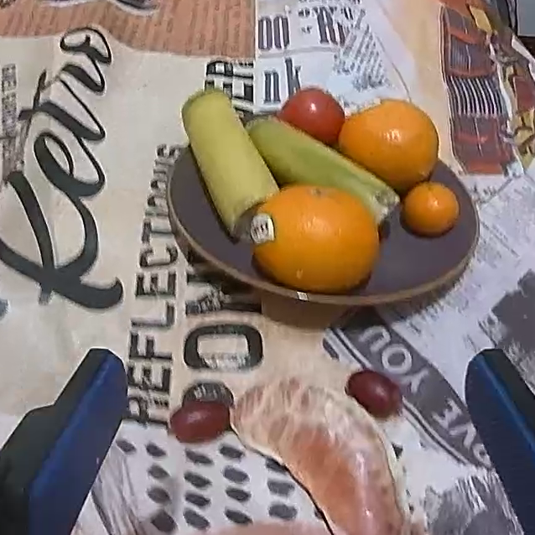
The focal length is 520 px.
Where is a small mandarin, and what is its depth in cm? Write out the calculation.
Pixel: (431, 209)
Endpoints: (430, 180), (430, 236)
Apparent size = 236 − 180 = 56 px
True size ≈ 3.5 cm
Distance = focal length × true size ÷ apparent size = 520 × 3.5 ÷ 56 = 32.5 cm
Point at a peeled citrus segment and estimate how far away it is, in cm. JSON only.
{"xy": [335, 467], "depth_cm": 20.1}
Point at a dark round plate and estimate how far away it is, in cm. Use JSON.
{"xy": [435, 257], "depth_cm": 29.4}
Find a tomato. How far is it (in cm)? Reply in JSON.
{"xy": [311, 112], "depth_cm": 34.5}
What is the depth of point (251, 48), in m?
0.463
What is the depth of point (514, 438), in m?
0.082
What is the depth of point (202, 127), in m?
0.314
